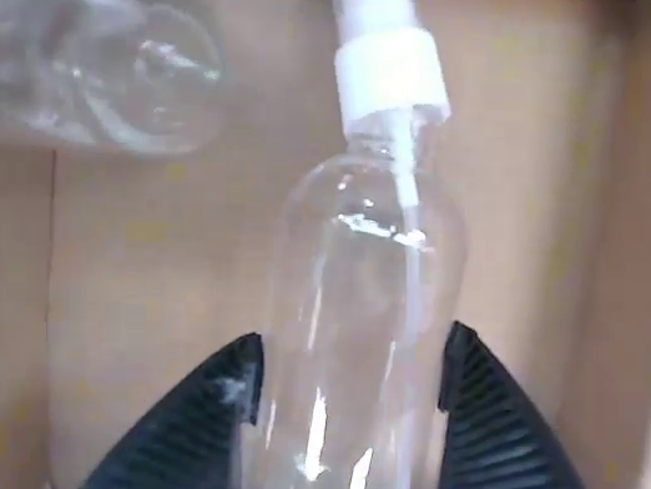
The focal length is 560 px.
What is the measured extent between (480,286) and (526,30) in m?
0.07

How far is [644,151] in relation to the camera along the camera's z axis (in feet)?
0.41

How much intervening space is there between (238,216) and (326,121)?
34 millimetres

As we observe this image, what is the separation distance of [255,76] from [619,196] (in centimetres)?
9.5

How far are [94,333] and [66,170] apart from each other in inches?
1.73

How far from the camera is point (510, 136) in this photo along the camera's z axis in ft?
0.47

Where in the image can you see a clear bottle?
(366,292)

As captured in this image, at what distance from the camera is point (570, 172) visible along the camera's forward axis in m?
0.14

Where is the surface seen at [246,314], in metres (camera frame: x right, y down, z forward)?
(-0.021, 0.019, 0.154)

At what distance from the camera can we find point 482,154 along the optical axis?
0.14 m

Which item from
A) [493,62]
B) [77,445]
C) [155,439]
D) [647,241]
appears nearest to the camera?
[155,439]

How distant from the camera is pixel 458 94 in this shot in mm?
143

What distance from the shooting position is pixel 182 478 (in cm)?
8.5

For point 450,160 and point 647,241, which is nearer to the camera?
point 647,241

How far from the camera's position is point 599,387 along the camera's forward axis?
0.437 ft

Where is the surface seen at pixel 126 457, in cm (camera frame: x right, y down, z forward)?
(-3.0, 3.2, 8.7)

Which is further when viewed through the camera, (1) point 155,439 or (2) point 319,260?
(2) point 319,260

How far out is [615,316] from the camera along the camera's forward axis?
0.425ft
